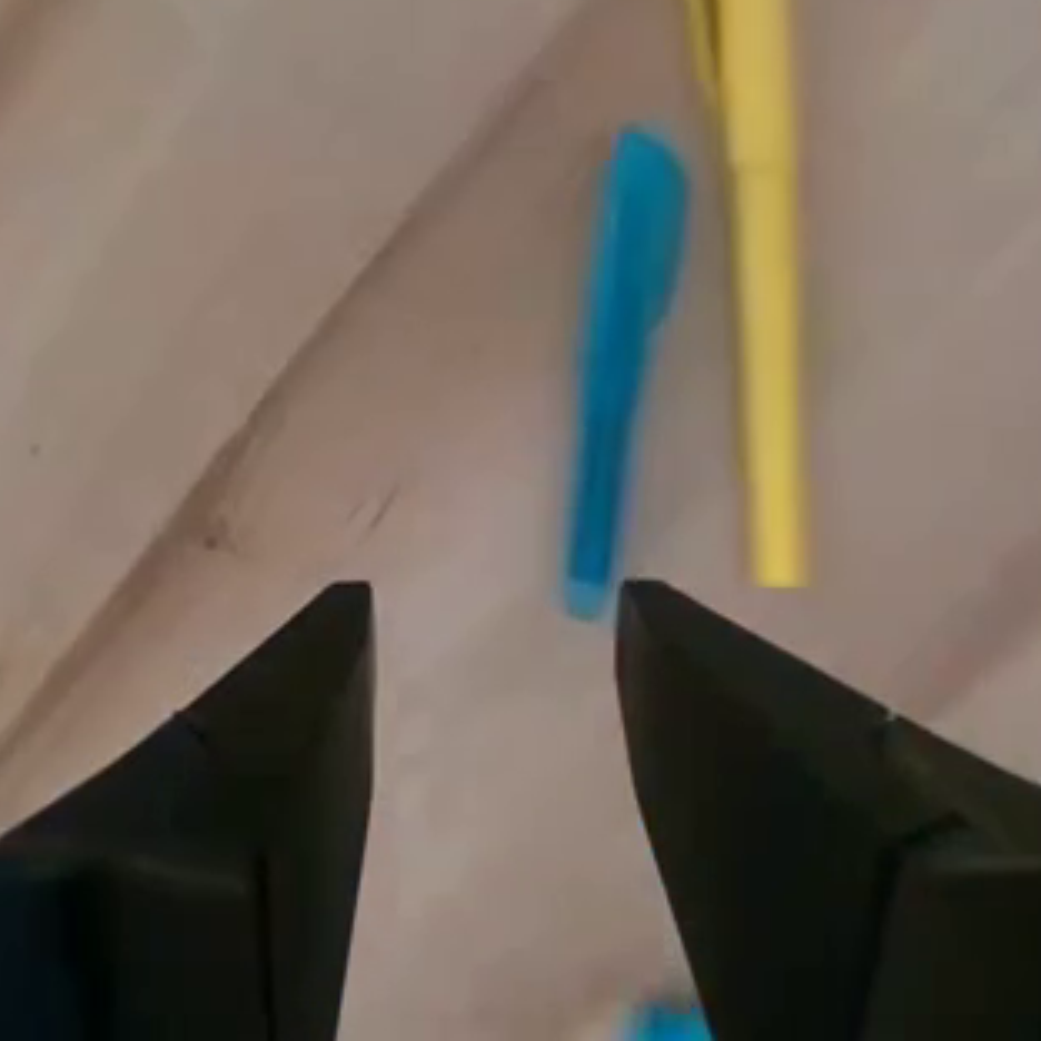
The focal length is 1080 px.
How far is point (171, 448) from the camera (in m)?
0.219
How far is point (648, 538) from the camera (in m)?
0.213
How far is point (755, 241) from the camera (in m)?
0.190
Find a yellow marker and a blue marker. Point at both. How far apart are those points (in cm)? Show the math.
Yellow marker: pixel (752, 208), depth ≈ 18.8 cm
Blue marker: pixel (618, 358), depth ≈ 20.3 cm
Gap across the image ≈ 3.2 cm
Depth gap = 20.3 - 18.8 = 1.5 cm
Straight-line distance = sqrt(gap across the image^2 + depth gap^2) = sqrt(3.2^2 + 1.5^2) = 3.5 cm
